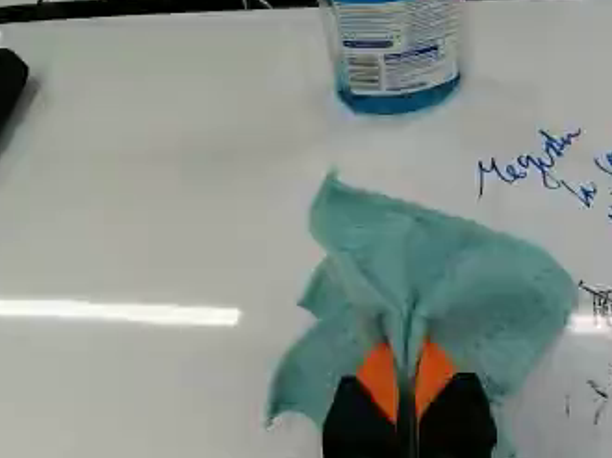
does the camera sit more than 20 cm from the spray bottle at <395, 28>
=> yes
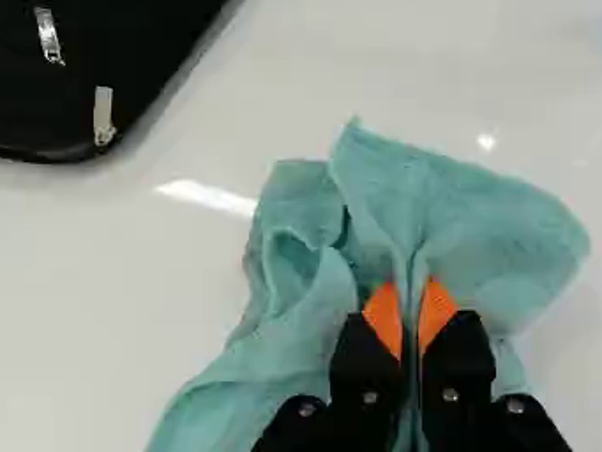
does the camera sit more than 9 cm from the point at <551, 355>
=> yes
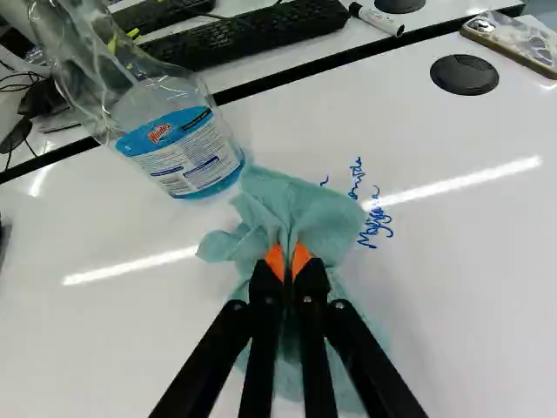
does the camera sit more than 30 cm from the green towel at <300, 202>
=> no
